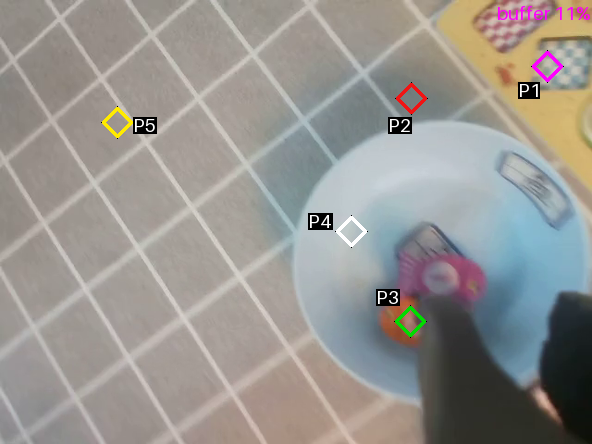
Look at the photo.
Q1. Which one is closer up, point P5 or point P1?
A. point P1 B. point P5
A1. A

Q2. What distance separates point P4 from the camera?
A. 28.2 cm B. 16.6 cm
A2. A

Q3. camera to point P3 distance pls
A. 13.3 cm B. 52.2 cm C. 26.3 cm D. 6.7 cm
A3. C

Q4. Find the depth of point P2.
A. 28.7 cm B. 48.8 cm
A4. A

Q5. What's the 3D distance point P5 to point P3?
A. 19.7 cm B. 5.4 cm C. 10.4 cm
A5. A

